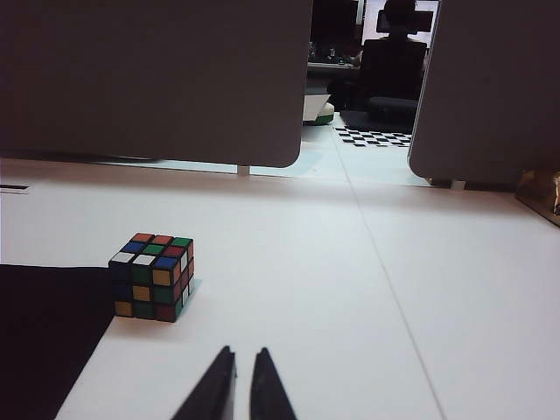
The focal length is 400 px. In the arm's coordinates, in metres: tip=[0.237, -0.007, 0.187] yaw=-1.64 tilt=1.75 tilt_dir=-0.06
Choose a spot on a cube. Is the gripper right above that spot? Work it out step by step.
Cube: pixel (152, 269)
Spot straight below the gripper: below the picture
Gap right in the picture: about -0.103 m
Gap up in the picture: about 0.223 m
Picture right, in the arm's axes = (cos(yaw), sin(yaw)) = (cos(-1.64), sin(-1.64)) = (-0.069, -0.998)
Picture up, in the arm's axes = (-sin(yaw), cos(yaw)) = (0.998, -0.069)
Move = gap right * picture right + gap up * picture up = -0.103 * (-0.069, -0.998) + 0.223 * (0.998, -0.069) = (0.230, 0.087) m
Goal = tip + move = (0.237, -0.007) + (0.230, 0.087) = (0.467, 0.080) m
Distance to move = sqrt(0.230^2 + 0.087^2) = 0.246 m
Lined up (within 0.02 m)? 0.246 >= 0.02, so no
